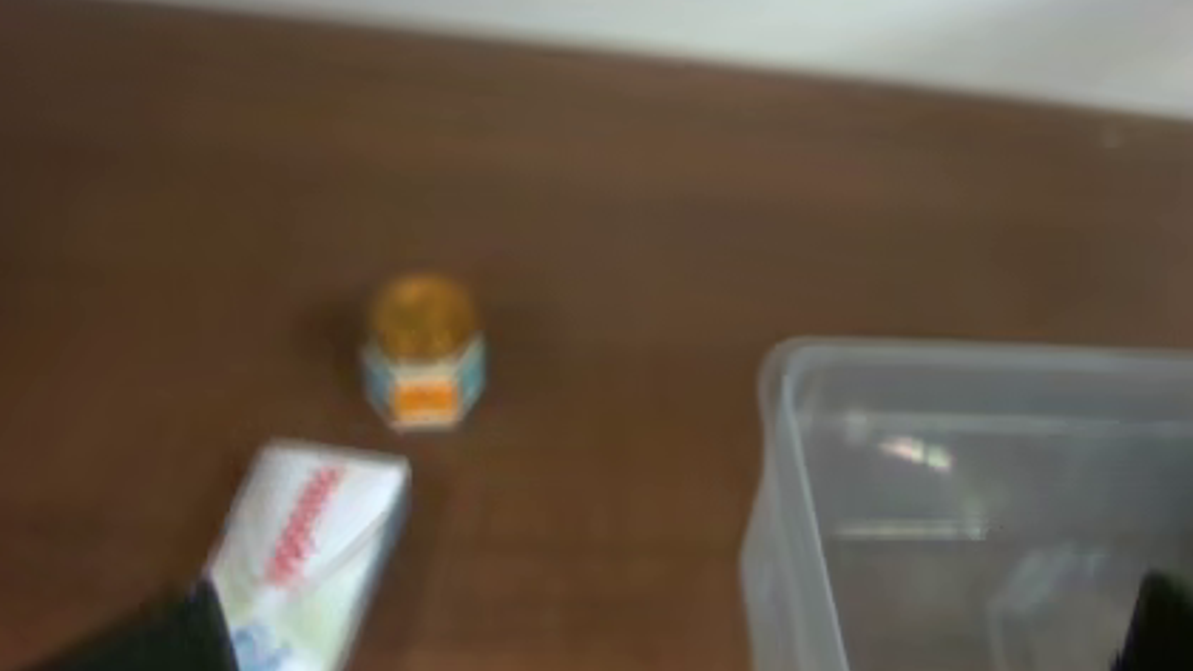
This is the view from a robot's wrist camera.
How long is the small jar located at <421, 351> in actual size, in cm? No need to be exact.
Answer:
6 cm
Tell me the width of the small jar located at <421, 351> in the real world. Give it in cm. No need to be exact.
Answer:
4 cm
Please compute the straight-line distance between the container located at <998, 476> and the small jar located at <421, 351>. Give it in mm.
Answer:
220 mm
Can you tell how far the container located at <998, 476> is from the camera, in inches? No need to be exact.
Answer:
14 in
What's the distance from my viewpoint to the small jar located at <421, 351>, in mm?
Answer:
341 mm
